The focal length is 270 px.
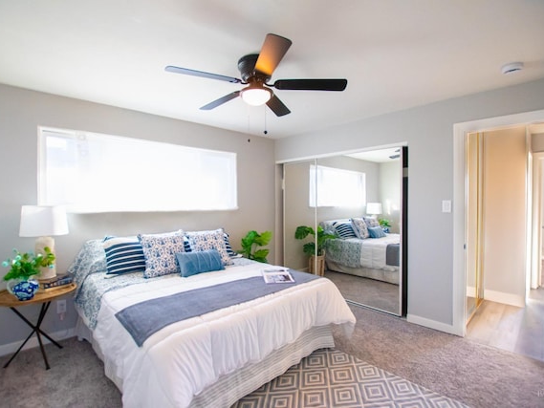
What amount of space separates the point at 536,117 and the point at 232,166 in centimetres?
339

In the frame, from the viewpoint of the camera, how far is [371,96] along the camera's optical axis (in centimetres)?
277

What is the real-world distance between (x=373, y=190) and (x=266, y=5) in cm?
260

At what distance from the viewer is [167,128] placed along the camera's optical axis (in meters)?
3.39

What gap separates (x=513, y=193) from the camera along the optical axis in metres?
3.58

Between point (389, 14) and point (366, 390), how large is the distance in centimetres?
246

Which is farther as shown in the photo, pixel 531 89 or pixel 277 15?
pixel 531 89

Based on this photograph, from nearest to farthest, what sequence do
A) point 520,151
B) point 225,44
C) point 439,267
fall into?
1. point 225,44
2. point 439,267
3. point 520,151

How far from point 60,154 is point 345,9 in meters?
2.89

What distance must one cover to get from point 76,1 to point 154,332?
1.85 metres

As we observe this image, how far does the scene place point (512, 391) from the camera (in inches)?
77.3

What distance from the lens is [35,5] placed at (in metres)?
1.42

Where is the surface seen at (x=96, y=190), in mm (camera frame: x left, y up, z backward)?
(1923, 146, -2876)

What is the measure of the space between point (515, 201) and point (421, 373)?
2782 mm

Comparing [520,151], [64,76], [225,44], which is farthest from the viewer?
[520,151]

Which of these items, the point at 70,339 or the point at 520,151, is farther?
the point at 520,151

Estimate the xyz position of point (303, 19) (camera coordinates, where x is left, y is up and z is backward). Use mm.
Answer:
(-183, 1084, -1583)

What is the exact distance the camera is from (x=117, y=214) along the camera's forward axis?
9.80ft

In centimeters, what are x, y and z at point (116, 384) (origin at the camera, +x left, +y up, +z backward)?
(113, -130, -191)

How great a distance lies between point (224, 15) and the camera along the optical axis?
60.4 inches

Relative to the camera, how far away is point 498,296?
368 centimetres

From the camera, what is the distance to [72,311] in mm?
2691

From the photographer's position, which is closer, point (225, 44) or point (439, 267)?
point (225, 44)
